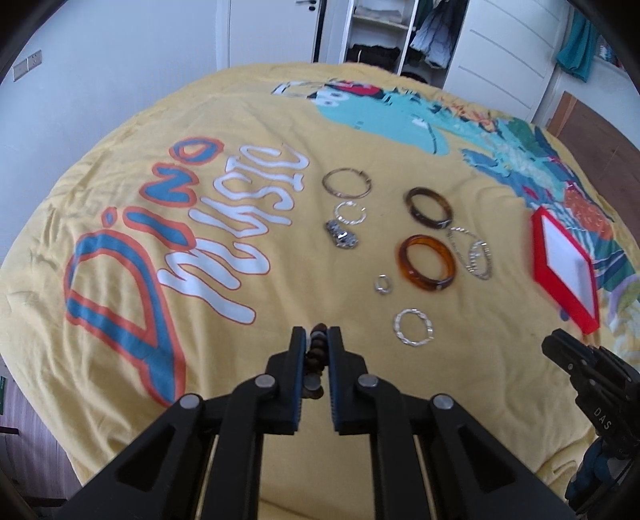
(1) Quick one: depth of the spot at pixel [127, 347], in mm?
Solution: 162 millimeters
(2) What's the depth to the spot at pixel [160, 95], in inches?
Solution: 43.9 inches
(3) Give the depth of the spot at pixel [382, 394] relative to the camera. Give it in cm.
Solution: 6.8 centimeters
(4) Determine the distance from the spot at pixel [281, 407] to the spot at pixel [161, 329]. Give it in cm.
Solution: 16.8 centimeters
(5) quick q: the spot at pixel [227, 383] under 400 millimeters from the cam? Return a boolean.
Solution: True
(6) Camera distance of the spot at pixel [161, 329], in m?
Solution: 0.179 meters
